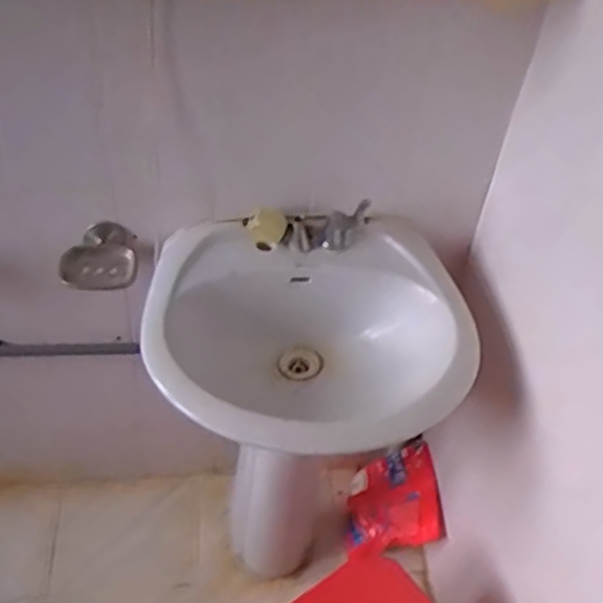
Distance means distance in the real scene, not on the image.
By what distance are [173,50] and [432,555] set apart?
1.088 meters

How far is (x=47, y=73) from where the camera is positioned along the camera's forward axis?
988 millimetres

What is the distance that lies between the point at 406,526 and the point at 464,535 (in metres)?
0.142

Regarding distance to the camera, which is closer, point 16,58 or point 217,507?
point 16,58

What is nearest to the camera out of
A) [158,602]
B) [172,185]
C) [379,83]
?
[379,83]

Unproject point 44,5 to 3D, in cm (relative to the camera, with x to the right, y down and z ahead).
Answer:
(-30.7, -35.3, 86.4)

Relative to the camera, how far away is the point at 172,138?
3.563ft

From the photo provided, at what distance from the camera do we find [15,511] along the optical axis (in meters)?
1.607

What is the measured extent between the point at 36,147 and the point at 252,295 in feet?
1.323

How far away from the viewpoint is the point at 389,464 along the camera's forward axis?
1586 mm

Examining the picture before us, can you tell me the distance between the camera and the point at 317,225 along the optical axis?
1.147m

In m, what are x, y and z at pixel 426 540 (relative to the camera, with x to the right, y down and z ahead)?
(0.250, 0.479, 1.423)

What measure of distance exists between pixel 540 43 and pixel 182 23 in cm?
47.2

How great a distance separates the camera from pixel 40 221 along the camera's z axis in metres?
1.196

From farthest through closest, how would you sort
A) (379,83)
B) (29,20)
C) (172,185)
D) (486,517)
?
1. (486,517)
2. (172,185)
3. (379,83)
4. (29,20)

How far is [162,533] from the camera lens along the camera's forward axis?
1558 mm

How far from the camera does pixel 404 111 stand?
3.529 feet

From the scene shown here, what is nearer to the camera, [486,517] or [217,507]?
[486,517]

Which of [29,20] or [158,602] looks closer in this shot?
[29,20]

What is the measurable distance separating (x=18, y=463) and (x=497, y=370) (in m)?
1.086

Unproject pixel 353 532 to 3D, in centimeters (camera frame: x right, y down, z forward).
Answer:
(11.4, 50.8, 156.5)

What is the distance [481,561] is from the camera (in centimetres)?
129.0

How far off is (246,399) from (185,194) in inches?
13.65
